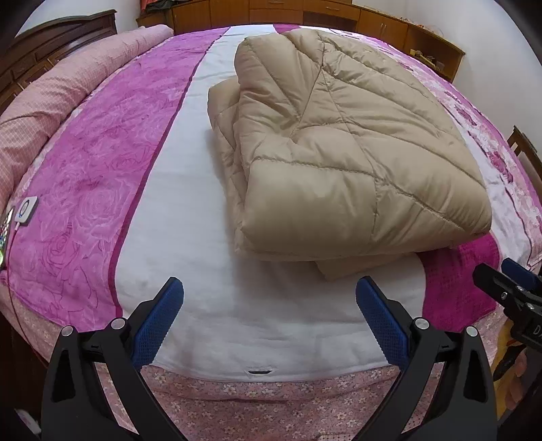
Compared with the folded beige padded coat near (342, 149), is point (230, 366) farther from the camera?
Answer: yes
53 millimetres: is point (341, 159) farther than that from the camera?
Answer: yes
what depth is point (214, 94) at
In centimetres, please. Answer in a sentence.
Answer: Point (214, 94) sits 21.5 centimetres from the camera.
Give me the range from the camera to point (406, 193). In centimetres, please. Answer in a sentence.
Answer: The camera sees point (406, 193) at a depth of 9.9 centimetres.
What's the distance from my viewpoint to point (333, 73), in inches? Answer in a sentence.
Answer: Point (333, 73) is at a depth of 5.4 inches.
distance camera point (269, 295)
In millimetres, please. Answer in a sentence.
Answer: The camera sees point (269, 295) at a depth of 158 millimetres.
